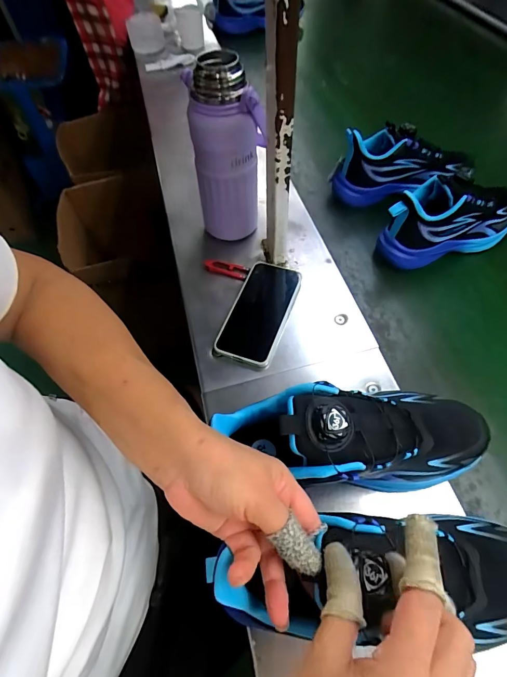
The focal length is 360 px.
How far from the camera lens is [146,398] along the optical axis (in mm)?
246

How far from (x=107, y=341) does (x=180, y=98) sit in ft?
2.560

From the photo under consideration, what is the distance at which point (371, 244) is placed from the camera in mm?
579

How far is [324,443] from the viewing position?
0.288 metres

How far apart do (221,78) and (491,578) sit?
1.789 ft

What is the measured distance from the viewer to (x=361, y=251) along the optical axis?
57.7 centimetres

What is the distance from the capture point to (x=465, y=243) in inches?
21.63

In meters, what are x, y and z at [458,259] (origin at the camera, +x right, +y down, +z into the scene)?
(0.332, -0.128, 0.575)

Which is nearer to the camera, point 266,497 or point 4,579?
point 4,579

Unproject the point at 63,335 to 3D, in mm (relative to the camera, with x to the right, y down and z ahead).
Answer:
(-145, -2, 272)

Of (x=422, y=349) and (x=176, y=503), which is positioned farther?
(x=422, y=349)

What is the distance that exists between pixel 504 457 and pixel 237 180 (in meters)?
0.485

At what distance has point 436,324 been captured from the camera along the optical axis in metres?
0.494

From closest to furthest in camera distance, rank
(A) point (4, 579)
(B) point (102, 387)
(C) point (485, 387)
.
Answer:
(A) point (4, 579)
(B) point (102, 387)
(C) point (485, 387)

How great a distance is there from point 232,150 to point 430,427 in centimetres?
39.2

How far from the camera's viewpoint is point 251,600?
24.5 cm

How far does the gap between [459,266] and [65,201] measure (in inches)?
43.02

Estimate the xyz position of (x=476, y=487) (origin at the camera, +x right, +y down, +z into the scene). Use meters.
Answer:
(0.244, 0.164, 0.391)

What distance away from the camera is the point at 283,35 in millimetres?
311

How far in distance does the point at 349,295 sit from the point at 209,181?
0.258 metres

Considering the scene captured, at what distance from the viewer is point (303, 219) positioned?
617mm

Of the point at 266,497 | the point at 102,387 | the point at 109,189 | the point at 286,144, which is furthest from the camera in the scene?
the point at 109,189

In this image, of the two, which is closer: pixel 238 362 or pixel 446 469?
pixel 446 469
